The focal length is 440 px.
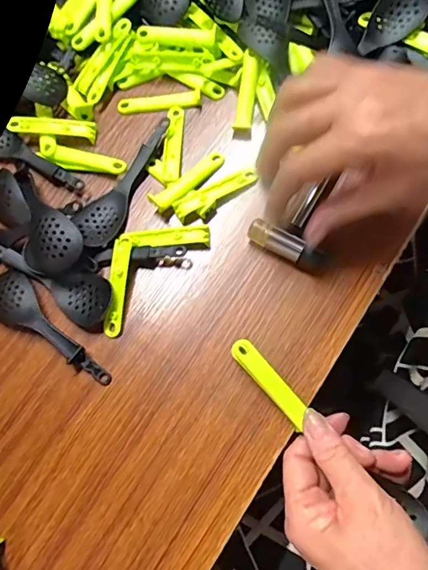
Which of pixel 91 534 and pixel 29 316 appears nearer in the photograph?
pixel 91 534

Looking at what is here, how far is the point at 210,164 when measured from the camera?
379 millimetres

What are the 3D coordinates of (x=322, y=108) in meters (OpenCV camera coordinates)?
(0.066, -0.108, 0.271)

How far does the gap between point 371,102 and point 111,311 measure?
232 mm

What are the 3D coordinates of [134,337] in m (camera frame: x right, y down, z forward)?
(-0.062, 0.041, 0.346)

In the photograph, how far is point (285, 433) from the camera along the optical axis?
0.32 metres

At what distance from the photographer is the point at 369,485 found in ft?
0.89

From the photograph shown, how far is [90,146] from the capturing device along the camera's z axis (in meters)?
0.40

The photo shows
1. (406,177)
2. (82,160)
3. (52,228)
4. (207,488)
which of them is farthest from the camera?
(82,160)

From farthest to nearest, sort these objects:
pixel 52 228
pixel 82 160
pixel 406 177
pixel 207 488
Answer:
pixel 82 160 → pixel 52 228 → pixel 207 488 → pixel 406 177

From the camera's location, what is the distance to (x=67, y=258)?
340 millimetres

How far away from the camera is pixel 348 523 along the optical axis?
0.854ft

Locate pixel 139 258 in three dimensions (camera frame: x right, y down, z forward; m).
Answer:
(-0.059, -0.021, 0.351)

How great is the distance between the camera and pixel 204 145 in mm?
390

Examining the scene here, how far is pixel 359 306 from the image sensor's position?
339 millimetres

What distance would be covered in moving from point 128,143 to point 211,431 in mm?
254

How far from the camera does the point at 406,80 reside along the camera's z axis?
0.27 meters

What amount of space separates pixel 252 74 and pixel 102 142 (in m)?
0.15

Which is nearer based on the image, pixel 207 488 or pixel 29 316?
pixel 207 488

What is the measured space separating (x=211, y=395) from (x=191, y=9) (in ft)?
1.12

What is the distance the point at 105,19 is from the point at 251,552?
0.51m

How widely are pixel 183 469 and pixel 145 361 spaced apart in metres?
0.08
